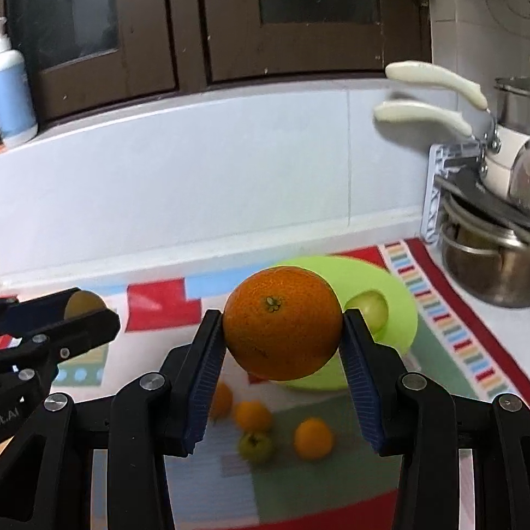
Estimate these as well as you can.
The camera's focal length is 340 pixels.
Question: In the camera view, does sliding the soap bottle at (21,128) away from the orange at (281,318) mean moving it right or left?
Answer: Left.

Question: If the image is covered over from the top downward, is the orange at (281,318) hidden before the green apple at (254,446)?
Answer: Yes.

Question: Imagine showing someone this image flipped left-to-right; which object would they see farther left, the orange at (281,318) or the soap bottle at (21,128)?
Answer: The orange.

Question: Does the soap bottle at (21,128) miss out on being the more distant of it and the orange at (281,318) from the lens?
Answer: No.

